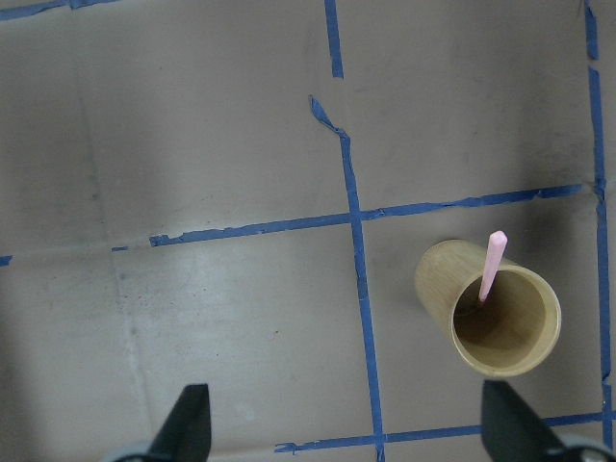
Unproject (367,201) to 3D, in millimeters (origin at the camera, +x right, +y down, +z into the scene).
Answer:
(52, -26, 436)

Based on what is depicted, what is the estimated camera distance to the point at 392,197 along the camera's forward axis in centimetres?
43.5

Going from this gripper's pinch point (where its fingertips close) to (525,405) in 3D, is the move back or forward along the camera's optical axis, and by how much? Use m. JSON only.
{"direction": "back", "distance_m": 0.033}

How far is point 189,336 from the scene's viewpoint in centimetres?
46.3

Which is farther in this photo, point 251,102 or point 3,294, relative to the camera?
point 3,294

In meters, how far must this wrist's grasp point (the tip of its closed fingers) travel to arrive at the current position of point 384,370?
0.318

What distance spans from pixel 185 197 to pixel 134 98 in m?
0.107

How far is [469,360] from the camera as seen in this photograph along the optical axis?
0.323 meters

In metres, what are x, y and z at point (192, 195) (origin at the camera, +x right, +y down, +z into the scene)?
(-0.120, -0.032, 0.442)

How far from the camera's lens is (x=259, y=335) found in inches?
18.10

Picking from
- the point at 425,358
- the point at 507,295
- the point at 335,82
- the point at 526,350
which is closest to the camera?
the point at 526,350

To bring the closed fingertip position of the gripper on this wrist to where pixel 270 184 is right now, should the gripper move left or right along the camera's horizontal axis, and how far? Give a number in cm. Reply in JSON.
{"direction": "left", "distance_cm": 5.3}

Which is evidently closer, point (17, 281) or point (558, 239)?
point (558, 239)

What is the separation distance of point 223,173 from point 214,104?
2.63 inches

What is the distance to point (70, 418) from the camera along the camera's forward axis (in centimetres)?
48.2

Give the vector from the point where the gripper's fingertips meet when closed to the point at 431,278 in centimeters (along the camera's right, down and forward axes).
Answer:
(9.1, -1.6, 22.5)

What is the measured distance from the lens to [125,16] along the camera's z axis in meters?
0.421

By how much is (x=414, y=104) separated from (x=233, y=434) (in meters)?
0.388

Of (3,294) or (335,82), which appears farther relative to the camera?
(3,294)

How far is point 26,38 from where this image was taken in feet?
1.402

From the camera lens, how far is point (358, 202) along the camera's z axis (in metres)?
0.437

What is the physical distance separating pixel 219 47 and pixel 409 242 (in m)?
0.261

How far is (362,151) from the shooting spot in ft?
1.410

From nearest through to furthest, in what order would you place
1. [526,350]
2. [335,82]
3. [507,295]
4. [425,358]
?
[526,350] < [507,295] < [335,82] < [425,358]

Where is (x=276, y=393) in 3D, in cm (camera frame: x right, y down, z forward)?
(-3.9, 17.4, 46.8)

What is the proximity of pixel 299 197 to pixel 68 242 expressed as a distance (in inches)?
9.50

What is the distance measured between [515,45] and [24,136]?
18.97 inches
